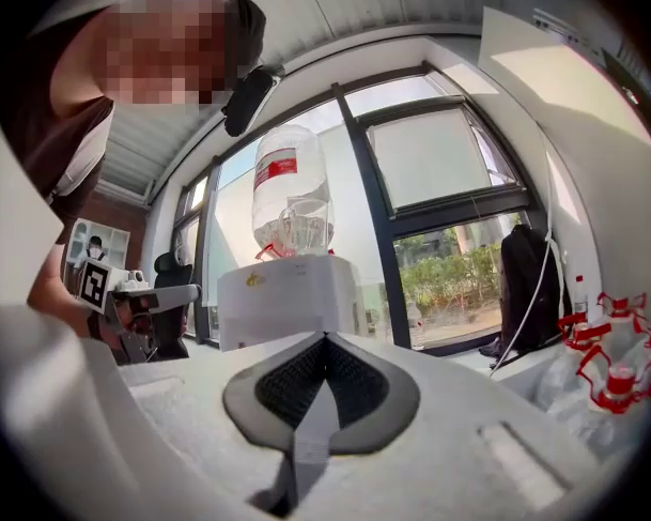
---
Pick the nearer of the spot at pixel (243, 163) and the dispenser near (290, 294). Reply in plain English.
The dispenser near (290, 294) is in front.

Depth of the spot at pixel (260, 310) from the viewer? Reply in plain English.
Depth: 27.9cm.

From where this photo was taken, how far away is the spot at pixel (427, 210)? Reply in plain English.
The spot at pixel (427, 210) sits about 67.2cm away.

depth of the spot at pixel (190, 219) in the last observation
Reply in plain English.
The camera is 165.7cm from the spot at pixel (190, 219) in the last observation.

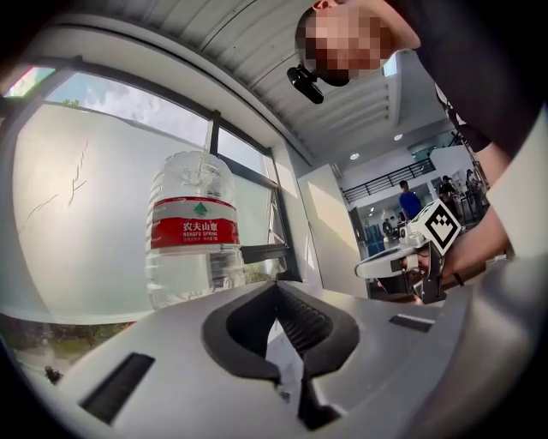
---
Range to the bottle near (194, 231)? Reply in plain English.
Estimated at 22.0cm.

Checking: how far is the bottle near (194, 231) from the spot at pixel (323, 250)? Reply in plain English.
Roughly 121.3cm.

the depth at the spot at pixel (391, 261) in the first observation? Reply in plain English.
72.2cm or so.

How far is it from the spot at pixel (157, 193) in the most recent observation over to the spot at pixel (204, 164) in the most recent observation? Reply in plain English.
Roughly 12.7cm.

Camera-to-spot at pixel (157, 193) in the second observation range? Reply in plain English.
Roughly 22.1cm from the viewpoint.

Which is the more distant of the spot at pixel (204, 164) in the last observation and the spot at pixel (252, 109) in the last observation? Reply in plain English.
The spot at pixel (252, 109) in the last observation is more distant.

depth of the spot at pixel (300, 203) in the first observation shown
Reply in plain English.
The spot at pixel (300, 203) in the first observation shown sits about 36.1cm away.

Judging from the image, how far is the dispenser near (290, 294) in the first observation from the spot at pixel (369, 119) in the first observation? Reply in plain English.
roughly 122.5cm

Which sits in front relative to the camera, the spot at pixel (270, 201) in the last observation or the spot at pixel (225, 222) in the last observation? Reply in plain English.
The spot at pixel (225, 222) in the last observation is the nearer one.

